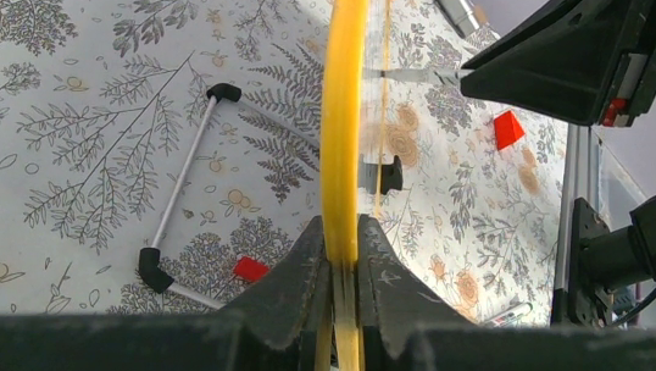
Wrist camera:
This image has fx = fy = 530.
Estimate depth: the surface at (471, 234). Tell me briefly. It's about 0.498m away.
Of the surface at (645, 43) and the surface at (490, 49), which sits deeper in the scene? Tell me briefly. The surface at (490, 49) is deeper.
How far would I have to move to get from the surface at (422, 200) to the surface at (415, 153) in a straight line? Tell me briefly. I get 0.051m.
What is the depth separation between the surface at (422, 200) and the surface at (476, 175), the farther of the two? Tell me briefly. The surface at (476, 175) is 0.078m farther back.
